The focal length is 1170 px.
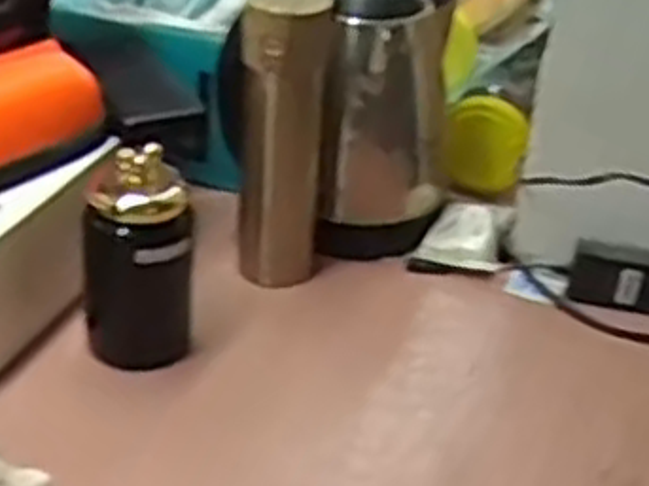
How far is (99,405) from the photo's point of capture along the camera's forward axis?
0.804m

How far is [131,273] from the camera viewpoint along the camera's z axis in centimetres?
80.7

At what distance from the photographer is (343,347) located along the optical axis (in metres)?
0.896

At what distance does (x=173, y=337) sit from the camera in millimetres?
843

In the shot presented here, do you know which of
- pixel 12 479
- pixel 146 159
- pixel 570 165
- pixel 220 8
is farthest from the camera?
pixel 220 8

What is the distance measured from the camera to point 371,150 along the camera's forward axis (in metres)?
1.020

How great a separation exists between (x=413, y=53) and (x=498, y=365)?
10.38 inches

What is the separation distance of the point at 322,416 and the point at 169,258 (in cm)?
15.6

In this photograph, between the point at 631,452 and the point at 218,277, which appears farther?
the point at 218,277

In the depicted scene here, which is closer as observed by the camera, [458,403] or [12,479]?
[12,479]

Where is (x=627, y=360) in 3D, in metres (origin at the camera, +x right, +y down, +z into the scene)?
(0.235, 0.091, 0.901)

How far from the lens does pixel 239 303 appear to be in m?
0.914

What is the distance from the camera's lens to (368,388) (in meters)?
0.849

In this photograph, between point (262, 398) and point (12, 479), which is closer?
point (12, 479)

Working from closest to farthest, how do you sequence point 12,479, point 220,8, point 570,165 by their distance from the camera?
point 12,479 → point 570,165 → point 220,8

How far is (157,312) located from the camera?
0.827 meters

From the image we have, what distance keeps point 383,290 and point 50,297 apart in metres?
0.269

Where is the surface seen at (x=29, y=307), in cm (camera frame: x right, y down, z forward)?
(-20.8, 4.5, 83.1)

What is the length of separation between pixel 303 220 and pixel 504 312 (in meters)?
0.178

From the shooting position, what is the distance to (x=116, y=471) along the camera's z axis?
75.1 cm

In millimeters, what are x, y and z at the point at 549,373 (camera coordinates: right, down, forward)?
(169, 98, 873)

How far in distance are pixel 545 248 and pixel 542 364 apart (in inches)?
5.24

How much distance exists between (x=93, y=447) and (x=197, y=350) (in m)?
0.126
